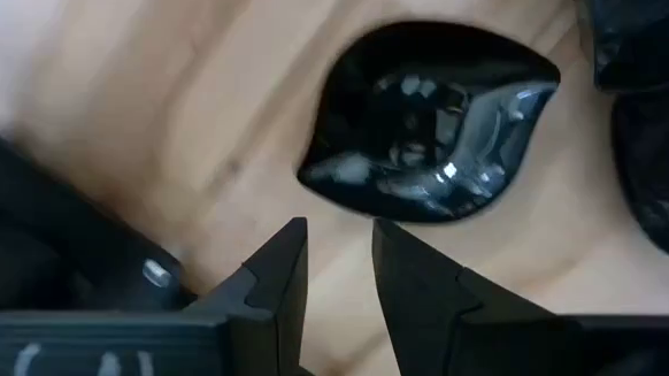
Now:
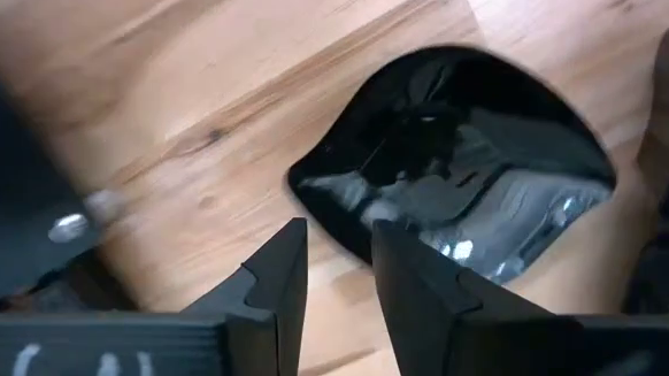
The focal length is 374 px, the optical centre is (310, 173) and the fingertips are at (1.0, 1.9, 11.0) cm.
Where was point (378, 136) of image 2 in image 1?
[361, 114]
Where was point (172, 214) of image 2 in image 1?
[230, 241]
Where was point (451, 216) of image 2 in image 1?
[443, 157]
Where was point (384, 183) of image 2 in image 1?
[381, 151]
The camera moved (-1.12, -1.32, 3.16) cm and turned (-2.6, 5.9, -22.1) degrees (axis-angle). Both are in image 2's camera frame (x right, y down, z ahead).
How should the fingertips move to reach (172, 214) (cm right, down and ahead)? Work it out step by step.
Match in image 1: (230, 241)
Lens distortion: small
Corrected for the turn = (230, 241) rotated by (2.6, -5.9, 22.1) degrees = (173, 182)
Shift in y = 182 - 214 = -32 px
Pixels from centre = 182 - 173 = 9 px
Depth = (focal length · move down - pixels from centre · move ahead) / shift = (374 · (-1.32) - 9 · 3.16) / (-32) = (-493.68 - 28.44) / (-32) = -522.12 / (-32) = 16.3 cm
Right of the camera = (x - centre x) · depth / focal length = (172 - 310) · 16.3 / 374 = -6.0 cm
Down from the camera = (y - centre y) · depth / focal length = (214 - 173) · 16.3 / 374 = 1.8 cm
From the fingertips = (right, down, depth) - fingertips = (-6.0, 1.8, 16.3) - (1.0, 1.9, 11.0) = (-7.0, -0.1, 5.3) cm
Between the fingers? no
